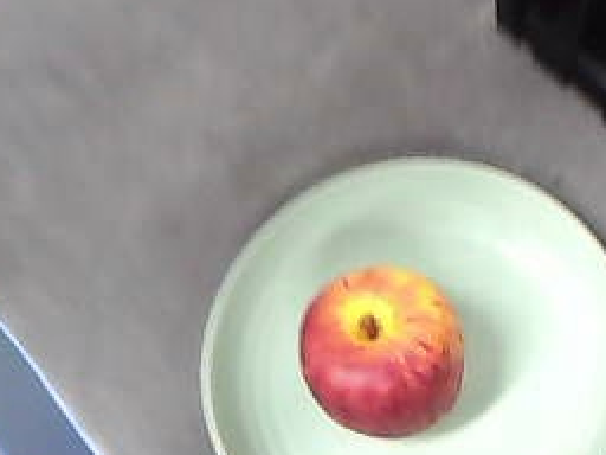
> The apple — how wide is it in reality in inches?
2.7
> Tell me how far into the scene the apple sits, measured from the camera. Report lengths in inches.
17.5
